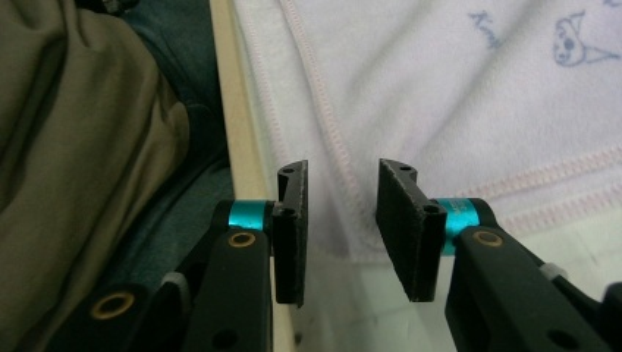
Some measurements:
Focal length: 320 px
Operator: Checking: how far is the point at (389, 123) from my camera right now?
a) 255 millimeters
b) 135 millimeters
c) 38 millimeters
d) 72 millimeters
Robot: b)
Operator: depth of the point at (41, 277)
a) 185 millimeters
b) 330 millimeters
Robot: a)
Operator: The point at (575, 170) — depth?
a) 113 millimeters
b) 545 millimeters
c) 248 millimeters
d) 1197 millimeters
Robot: a)
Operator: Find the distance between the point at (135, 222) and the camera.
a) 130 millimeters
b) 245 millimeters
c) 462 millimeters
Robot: b)
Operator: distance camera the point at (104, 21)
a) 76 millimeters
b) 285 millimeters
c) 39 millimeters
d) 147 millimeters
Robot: b)
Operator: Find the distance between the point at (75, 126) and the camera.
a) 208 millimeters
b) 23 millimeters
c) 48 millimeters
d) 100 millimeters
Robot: a)
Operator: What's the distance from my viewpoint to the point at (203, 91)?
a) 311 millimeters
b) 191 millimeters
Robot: a)
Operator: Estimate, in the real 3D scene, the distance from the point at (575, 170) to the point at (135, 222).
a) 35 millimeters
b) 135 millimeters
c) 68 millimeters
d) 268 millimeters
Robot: d)
